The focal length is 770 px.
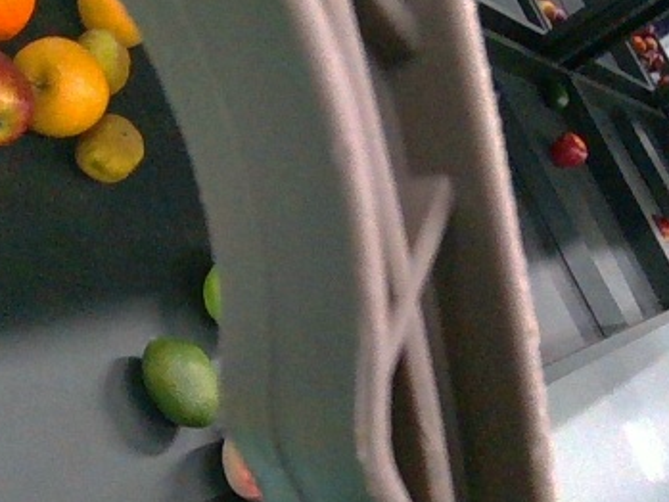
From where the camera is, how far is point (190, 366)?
1.972 feet

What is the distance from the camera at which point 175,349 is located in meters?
0.603

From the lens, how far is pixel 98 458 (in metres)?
0.550

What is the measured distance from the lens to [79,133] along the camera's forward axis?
645 mm

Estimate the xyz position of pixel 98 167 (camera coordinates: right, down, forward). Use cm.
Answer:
(-20.1, -7.1, 65.0)

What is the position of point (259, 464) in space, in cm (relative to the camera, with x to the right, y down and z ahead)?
(-0.6, 1.8, 6.5)

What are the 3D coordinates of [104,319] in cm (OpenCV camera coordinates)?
(-18.7, 5.5, 61.2)

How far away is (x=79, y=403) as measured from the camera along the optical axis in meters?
0.559

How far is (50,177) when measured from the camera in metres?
0.637

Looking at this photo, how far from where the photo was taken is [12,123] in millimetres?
572

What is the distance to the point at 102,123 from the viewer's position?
655 millimetres

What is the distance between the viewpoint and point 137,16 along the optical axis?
0.245 ft
